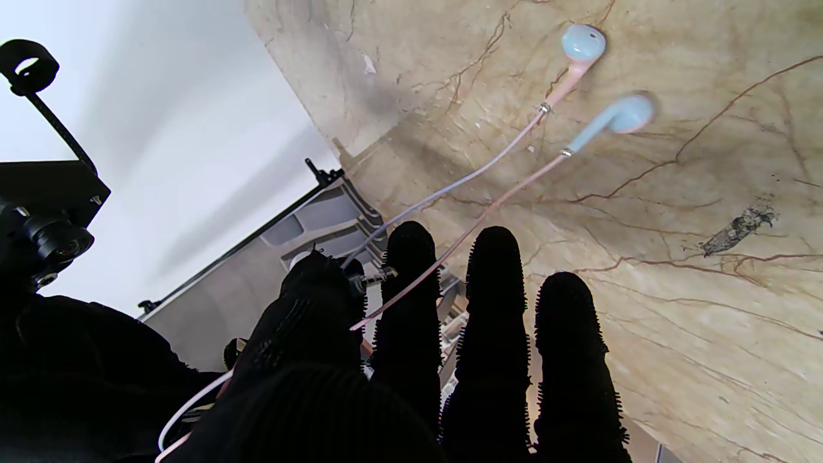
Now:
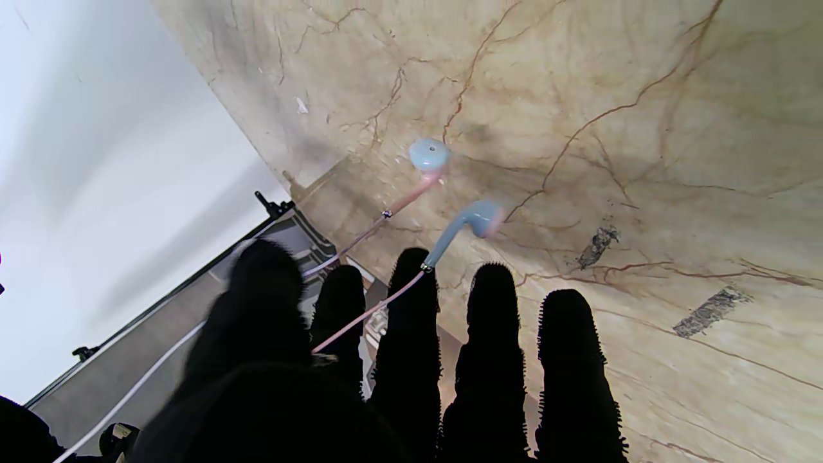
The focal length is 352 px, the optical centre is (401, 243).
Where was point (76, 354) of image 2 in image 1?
[141, 306]
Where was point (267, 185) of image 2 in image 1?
[317, 152]
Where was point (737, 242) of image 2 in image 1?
out of view
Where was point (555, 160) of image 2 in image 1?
[706, 123]
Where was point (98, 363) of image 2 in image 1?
[161, 315]
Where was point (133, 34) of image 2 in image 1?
out of view
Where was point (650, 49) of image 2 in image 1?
out of view
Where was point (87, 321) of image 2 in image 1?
[148, 279]
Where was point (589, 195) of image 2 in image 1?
[746, 167]
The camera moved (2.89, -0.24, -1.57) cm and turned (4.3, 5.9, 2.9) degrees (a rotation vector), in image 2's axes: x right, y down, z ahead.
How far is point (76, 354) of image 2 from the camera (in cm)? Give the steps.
In image 1: (141, 306)
Lens distortion: small
Without the rotation = (141, 306) rotated by (-4.3, -5.9, -2.9) degrees = (79, 356)
Disparity in x = 79 - 76 = 3 px, too small to triangulate
Estimated depth ~ 83.0 cm
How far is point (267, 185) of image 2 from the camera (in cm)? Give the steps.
In image 1: (317, 152)
Lens distortion: small
Without the rotation = (317, 152) rotated by (-4.3, -5.9, -2.9) degrees = (275, 183)
Disparity in x = 275 - 267 = 8 px, too small to triangulate
Estimated depth ~ 157.4 cm
